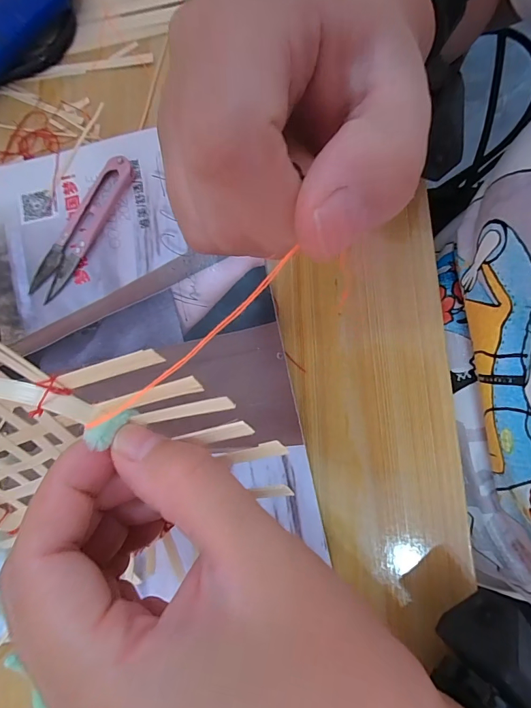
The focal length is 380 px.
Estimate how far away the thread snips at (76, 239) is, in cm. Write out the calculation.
Edge pixels: (124, 156), (31, 294)
Physical span ≈ 10.4 cm
Span in pixels = √((124 − 31)² + (294 − 156)²) = 166 px
Distance from the camera = focal length × physical span ÷ span in pixels = 380 × 10.4 ÷ 166 = 23.8 cm
